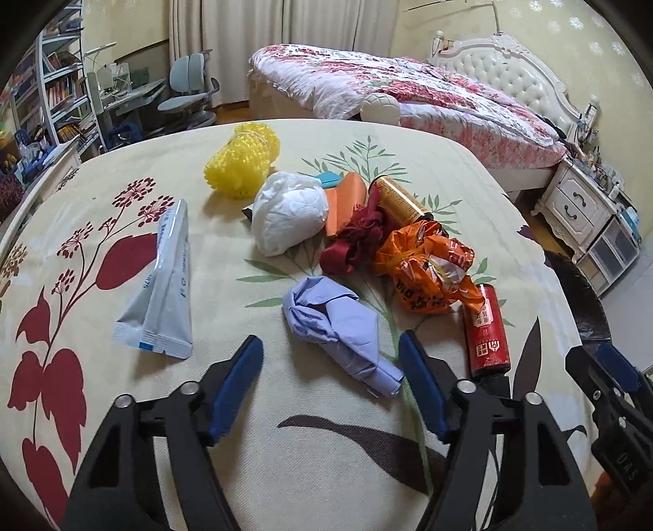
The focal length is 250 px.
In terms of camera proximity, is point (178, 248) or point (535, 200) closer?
point (178, 248)

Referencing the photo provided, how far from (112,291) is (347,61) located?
55.18 inches

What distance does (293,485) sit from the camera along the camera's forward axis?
8.2cm

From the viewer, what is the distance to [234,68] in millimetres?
1792

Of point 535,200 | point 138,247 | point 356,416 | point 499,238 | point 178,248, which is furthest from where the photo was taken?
point 535,200

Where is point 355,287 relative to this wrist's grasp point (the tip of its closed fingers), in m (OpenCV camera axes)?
(0.017, -0.027, 0.018)

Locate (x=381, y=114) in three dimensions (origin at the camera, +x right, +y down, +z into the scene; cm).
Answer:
(11.9, -35.5, 46.4)

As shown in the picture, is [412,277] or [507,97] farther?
[507,97]

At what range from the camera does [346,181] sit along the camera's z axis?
179 millimetres

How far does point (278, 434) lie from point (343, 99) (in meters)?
0.656

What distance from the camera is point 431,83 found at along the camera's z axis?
78.8cm

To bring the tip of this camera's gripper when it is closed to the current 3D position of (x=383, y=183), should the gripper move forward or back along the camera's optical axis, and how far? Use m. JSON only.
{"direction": "forward", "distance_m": 0.051}

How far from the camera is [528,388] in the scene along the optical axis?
0.371 feet

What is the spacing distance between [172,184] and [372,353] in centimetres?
24.1

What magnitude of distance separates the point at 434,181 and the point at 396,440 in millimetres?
239

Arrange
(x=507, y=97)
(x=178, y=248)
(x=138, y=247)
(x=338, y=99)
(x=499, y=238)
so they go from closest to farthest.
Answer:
(x=178, y=248) → (x=138, y=247) → (x=499, y=238) → (x=338, y=99) → (x=507, y=97)

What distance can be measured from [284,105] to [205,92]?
4.981ft

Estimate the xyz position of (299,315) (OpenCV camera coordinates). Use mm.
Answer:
(-13, 18, 113)

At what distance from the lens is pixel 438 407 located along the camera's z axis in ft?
0.221

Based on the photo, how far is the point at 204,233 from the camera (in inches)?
6.59

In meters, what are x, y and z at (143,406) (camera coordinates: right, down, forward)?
(-0.066, 0.047, 0.063)

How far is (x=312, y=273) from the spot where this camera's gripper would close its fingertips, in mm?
43

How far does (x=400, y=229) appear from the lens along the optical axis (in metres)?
0.145

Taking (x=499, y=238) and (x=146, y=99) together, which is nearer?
(x=499, y=238)

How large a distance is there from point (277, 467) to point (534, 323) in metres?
0.198

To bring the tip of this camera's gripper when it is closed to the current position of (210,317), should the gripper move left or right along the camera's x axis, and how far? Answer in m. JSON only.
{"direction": "left", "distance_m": 0.066}

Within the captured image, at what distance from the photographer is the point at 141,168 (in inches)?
9.27
